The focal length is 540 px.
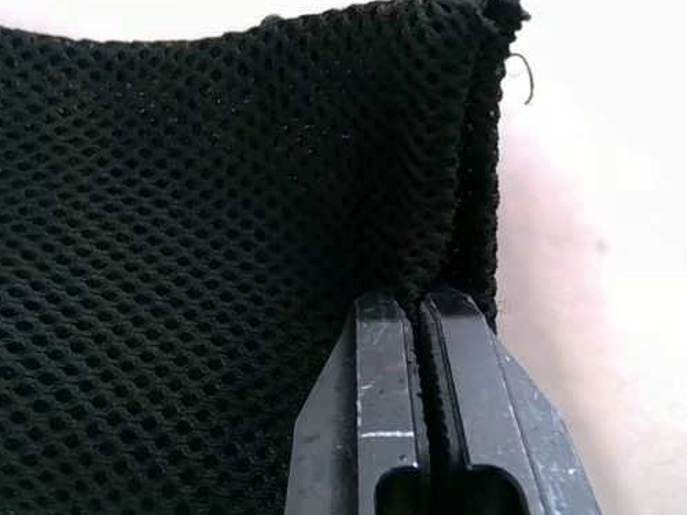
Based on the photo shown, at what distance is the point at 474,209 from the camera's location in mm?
91

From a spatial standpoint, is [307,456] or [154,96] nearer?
[307,456]

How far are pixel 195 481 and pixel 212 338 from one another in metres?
0.024

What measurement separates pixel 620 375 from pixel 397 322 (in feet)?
0.173

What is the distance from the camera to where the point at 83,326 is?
9.3 centimetres

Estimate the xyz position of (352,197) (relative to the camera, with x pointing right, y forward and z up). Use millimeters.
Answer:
(2, 101, 11)

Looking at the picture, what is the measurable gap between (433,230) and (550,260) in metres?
0.034

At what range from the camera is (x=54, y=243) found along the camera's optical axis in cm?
10.3

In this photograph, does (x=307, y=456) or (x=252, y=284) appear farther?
(x=252, y=284)

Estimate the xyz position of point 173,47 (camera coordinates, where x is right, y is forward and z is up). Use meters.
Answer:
(-0.037, 0.117, 0.046)

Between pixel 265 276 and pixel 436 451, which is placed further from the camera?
pixel 265 276

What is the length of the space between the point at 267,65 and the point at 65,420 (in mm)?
74

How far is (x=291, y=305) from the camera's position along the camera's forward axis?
0.100m

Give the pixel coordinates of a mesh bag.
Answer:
(161, 271)

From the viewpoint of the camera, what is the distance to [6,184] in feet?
0.357

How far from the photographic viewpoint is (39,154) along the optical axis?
113 mm

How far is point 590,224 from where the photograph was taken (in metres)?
0.112

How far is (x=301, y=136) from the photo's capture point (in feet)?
0.344
